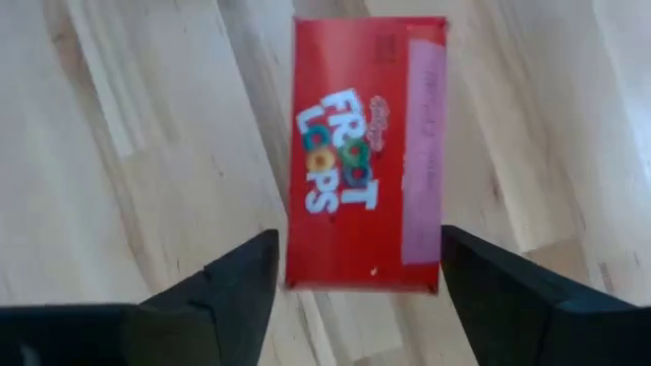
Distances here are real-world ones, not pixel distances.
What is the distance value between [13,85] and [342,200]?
235mm

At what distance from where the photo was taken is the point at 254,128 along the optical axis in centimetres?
20.4

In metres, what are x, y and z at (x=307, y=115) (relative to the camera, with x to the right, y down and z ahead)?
(-0.007, -0.019, 0.094)

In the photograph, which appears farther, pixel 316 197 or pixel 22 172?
pixel 22 172

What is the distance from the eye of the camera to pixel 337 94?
93 millimetres

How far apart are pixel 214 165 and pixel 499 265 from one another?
172 millimetres

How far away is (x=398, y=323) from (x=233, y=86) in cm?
18.0

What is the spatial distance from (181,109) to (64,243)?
0.111m

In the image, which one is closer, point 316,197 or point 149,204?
point 316,197

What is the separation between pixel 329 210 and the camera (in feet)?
0.306

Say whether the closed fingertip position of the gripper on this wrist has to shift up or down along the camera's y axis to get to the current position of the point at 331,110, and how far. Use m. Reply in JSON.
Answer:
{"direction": "up", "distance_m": 0.039}

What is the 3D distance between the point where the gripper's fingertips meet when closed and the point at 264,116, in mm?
123

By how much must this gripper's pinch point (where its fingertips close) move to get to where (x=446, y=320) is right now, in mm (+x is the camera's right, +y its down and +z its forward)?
(62, 68, 97)

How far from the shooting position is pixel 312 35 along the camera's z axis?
9.4 cm

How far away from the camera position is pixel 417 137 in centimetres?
9.2

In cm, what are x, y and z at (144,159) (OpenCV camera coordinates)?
(-11.5, -1.5, 20.3)

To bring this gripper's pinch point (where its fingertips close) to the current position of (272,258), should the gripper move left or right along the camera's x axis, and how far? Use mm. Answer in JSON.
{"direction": "left", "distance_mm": 27}

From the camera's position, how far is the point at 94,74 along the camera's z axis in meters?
0.202

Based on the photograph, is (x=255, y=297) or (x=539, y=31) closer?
(x=255, y=297)

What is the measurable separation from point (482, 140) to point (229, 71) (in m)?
0.163

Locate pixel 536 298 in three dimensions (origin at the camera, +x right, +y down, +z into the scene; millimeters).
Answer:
(39, 22, 62)

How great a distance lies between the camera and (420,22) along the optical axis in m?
0.092

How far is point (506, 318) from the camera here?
0.233 feet

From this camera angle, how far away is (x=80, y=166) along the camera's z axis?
0.663 feet

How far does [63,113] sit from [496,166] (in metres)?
0.272
